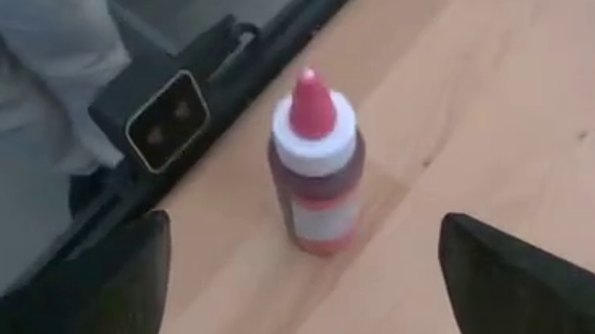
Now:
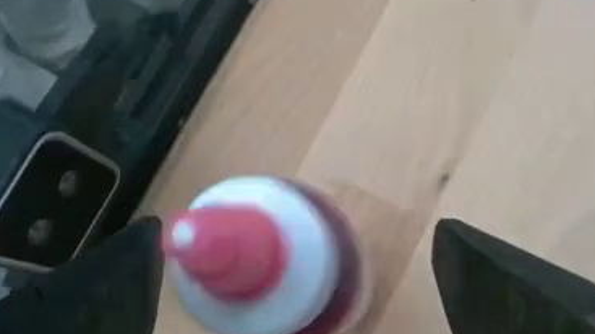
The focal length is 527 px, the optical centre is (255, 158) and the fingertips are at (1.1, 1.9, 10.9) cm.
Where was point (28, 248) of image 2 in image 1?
[145, 145]
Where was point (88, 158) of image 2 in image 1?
[197, 97]
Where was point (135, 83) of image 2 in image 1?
[226, 66]
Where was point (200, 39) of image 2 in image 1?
[274, 50]
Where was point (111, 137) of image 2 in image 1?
[207, 94]
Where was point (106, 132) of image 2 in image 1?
[206, 89]
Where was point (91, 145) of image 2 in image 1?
[201, 89]
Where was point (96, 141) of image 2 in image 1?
[202, 90]
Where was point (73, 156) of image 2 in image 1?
[191, 92]
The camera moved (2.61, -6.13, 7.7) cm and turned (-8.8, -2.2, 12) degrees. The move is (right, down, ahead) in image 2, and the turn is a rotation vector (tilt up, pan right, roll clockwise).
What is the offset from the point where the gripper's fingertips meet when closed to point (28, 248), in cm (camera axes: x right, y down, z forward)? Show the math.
Same point in image 1: (145, 145)
Lens distortion: small
With the camera's turn undone = (145, 145) rotated by (8.8, 2.2, -12) degrees = (156, 85)
Shift in y = 85 − 248 = -163 px
Pixels from centre = 85 − 158 = -73 px
Depth = (focal length × move down − pixels from centre × move ahead) / shift = (527 × (-6.13) − (-73) × 7.7) / (-163) = (-3230.51 − (-562.1)) / (-163) = -2668.41 / (-163) = 16.4 cm
Right of the camera = (x − centre x) × depth / focal length = (28 − 255) × 16.4 / 527 = -7.1 cm
Down from the camera = (y − centre y) × depth / focal length = (248 − 158) × 16.4 / 527 = 2.8 cm
From the fingertips = (right, down, depth) − fingertips = (-7.1, 2.8, 16.4) − (1.1, 1.9, 10.9) = (-8.2, 0.9, 5.5) cm
Between the fingers? no
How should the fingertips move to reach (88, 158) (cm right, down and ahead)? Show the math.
Same point in image 1: (197, 97)
Lens distortion: small
With the camera's turn undone = (197, 97) rotated by (8.8, 2.2, -12) degrees = (196, 26)
Shift in y = 26 − 158 = -132 px
Pixels from centre = 26 − 158 = -132 px
Depth = (focal length × move down − pixels from centre × move ahead) / shift = (527 × (-6.13) − (-132) × 7.7) / (-132) = (-3230.51 − (-1016.4)) / (-132) = -2214.11 / (-132) = 16.8 cm
Right of the camera = (x − centre x) × depth / focal length = (88 − 255) × 16.8 / 527 = -5.3 cm
Down from the camera = (y − centre y) × depth / focal length = (158 − 158) × 16.8 / 527 = 0.0 cm
From the fingertips = (right, down, depth) − fingertips = (-5.3, 0.0, 16.8) − (1.1, 1.9, 10.9) = (-6.4, -1.9, 5.9) cm
Between the fingers? no
